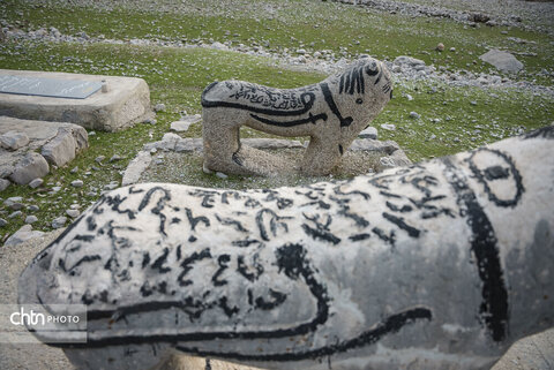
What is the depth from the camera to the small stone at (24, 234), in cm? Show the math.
Opposite edges: (3, 245), (44, 232)
Physical span across the view ≈ 35.2 cm
Apparent span = √((44 - 3)² + (245 - 232)²) = 43 px
Focal length ≈ 390 px
Distance from the camera = focal length × physical span / apparent span = 390 × 35.2 / 43 = 319.3 cm
